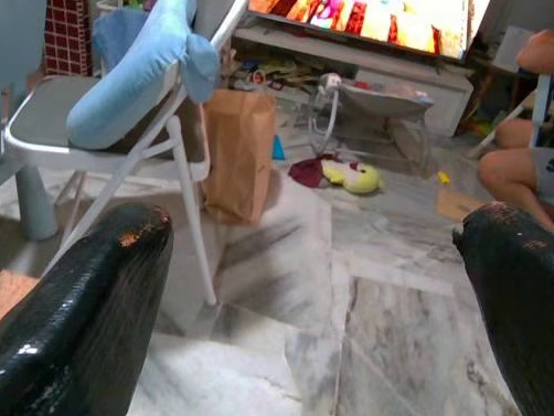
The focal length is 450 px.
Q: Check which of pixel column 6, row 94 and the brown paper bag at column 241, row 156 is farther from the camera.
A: the brown paper bag at column 241, row 156
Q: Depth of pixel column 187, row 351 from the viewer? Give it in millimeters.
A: 1002 millimeters
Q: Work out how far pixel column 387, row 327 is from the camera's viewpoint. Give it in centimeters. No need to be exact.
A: 117 centimeters
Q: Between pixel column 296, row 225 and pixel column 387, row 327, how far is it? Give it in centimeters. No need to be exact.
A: 44 centimeters
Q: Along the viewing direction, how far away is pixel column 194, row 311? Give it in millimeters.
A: 1094 millimeters
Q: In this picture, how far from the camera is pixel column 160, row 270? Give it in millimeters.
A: 92 millimeters
